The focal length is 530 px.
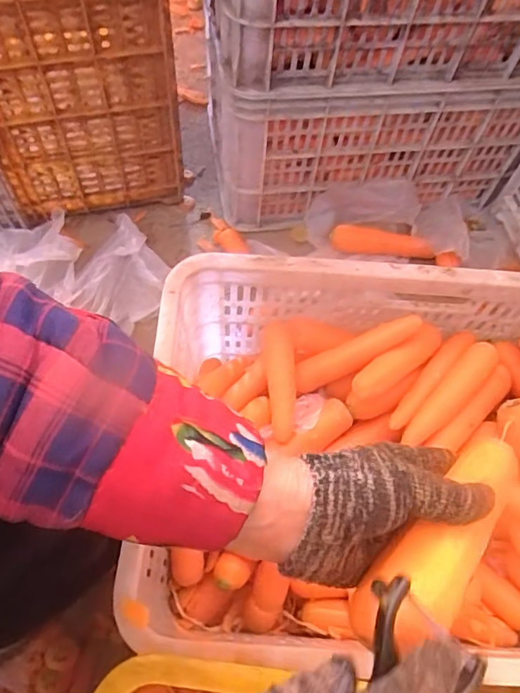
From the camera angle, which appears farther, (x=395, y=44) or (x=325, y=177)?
(x=325, y=177)

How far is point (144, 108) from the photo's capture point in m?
0.742

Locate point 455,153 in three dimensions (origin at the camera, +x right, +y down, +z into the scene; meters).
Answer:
(0.312, -0.307, 0.840)

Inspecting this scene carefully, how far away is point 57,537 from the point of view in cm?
60.6

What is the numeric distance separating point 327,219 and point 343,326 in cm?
35.2

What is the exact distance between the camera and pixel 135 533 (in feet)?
0.865

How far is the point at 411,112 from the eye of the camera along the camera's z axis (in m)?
0.745

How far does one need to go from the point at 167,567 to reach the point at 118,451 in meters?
0.336

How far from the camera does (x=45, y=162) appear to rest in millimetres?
779

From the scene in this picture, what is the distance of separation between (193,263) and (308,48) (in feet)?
1.077

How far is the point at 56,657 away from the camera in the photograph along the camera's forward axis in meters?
0.608

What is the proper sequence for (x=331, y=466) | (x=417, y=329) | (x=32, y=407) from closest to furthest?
(x=32, y=407) → (x=331, y=466) → (x=417, y=329)

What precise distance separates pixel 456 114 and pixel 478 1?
15.8 centimetres

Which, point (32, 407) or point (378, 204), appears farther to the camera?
point (378, 204)

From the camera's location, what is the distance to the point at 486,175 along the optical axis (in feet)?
2.944

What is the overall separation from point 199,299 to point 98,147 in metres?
0.366

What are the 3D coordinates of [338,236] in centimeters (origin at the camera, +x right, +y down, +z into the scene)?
(13.3, -18.7, 89.8)

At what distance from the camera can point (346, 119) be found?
0.739 m

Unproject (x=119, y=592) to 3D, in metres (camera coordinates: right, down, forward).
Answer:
(-0.102, 0.179, 0.383)

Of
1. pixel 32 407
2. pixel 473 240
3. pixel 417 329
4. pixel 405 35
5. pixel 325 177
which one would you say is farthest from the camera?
pixel 473 240

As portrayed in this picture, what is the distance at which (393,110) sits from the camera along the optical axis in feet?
2.424

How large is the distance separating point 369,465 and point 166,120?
664 mm

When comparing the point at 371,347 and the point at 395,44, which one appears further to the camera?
the point at 395,44
